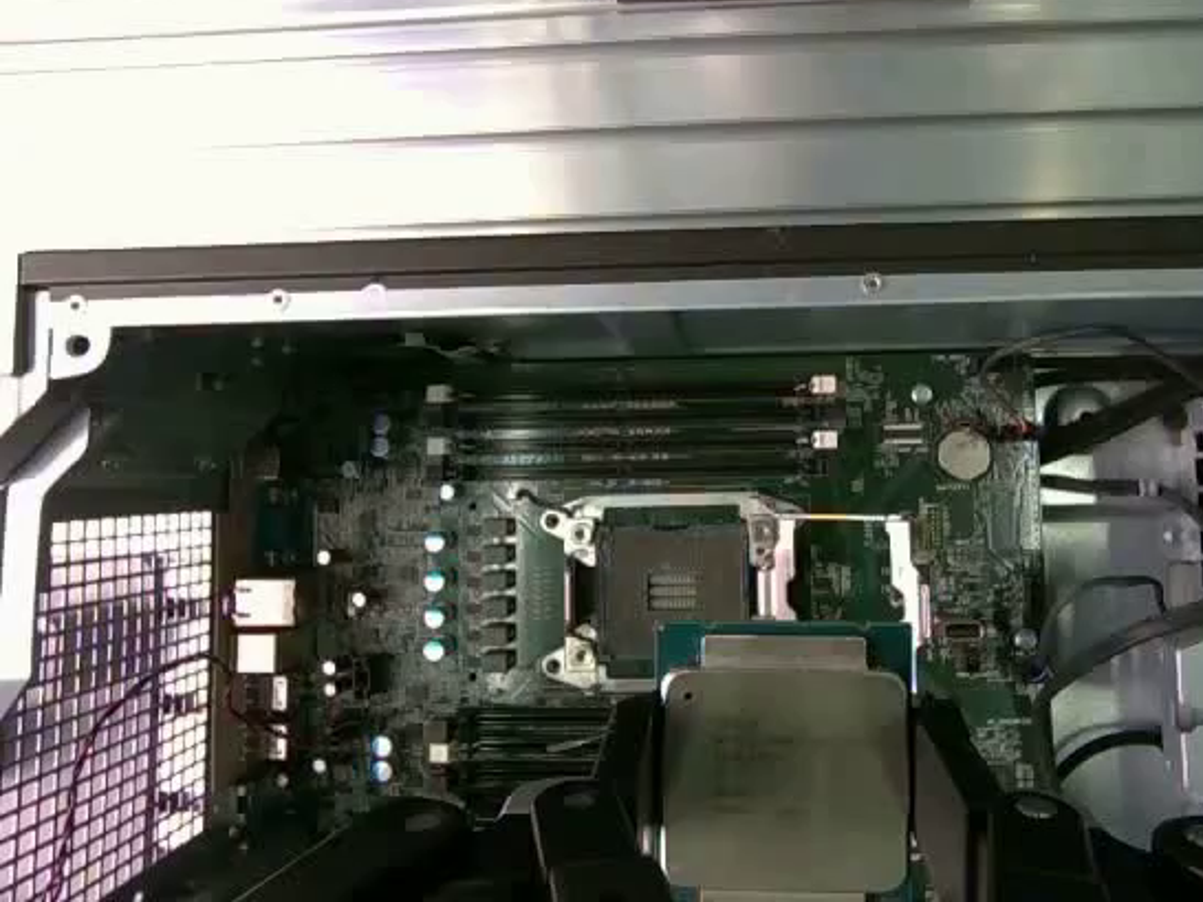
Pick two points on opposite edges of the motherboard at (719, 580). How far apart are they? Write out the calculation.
Actual size ≈ 30.2 cm
Edge pixels: (236, 594), (1042, 571)
Size in pixels = sqrt((1042 - 236)^2 + (594 - 571)^2) = 806 px
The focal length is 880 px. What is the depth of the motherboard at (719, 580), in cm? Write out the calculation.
Depth = focal length * actual size / size in pixels = 880 * 30.2 / 806 = 33.0 cm
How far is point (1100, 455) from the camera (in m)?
0.35
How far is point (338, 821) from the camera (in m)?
0.34
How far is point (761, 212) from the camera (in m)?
0.37
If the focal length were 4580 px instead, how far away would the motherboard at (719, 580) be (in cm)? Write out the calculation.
Depth = focal length * actual size / size in pixels = 4580 * 30.2 / 806 = 171.6 cm
